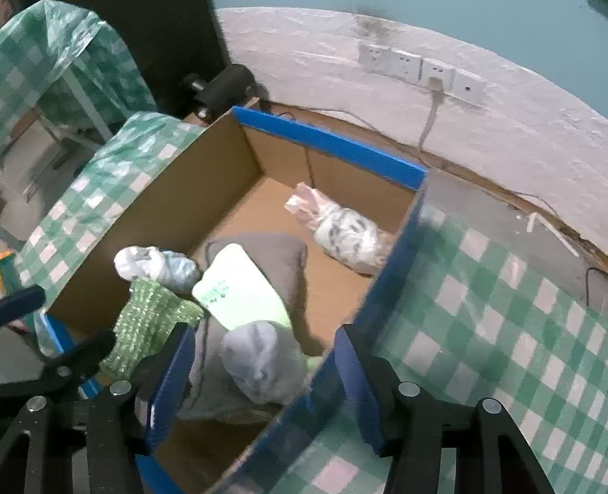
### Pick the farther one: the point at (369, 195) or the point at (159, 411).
point at (369, 195)

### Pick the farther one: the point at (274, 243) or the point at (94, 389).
point at (274, 243)

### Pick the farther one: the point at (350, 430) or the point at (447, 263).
point at (447, 263)

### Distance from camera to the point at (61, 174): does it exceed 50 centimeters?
Yes.

